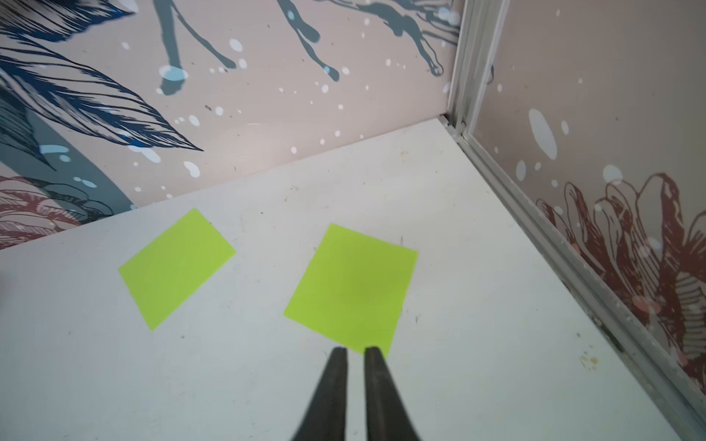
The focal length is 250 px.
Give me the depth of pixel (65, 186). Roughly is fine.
roughly 37 centimetres
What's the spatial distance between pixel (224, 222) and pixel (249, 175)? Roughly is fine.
roughly 9 centimetres
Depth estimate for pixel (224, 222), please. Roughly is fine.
roughly 35 centimetres
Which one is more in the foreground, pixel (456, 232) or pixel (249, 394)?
pixel (249, 394)
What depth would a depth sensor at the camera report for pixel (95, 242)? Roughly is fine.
roughly 36 centimetres
